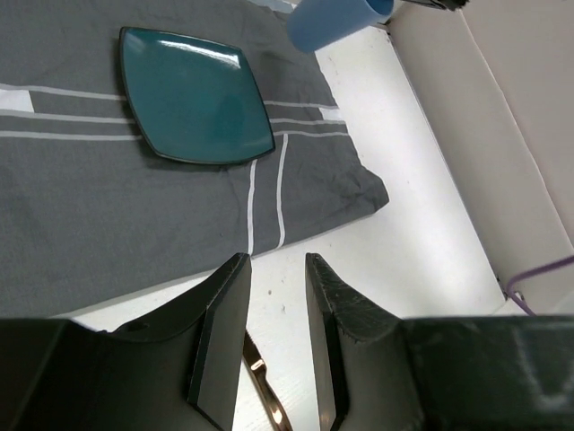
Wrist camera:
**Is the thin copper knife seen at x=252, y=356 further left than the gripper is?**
yes

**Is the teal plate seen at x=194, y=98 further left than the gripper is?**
yes

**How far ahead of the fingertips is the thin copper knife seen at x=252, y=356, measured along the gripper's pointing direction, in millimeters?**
44 millimeters

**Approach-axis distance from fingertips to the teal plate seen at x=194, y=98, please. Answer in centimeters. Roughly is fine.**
31 centimeters

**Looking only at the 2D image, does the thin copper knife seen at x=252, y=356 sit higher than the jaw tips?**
no

